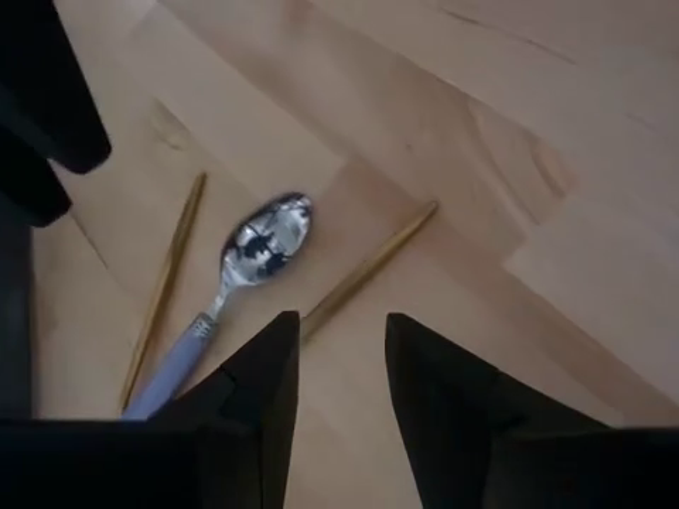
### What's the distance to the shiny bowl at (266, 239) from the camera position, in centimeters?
about 20.3cm

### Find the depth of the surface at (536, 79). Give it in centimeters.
about 18.0cm

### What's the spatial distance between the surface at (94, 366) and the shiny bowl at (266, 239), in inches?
about 5.0in

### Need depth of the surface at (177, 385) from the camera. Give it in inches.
about 8.4in

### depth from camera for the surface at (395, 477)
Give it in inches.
about 6.7in

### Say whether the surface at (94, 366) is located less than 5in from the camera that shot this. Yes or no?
no

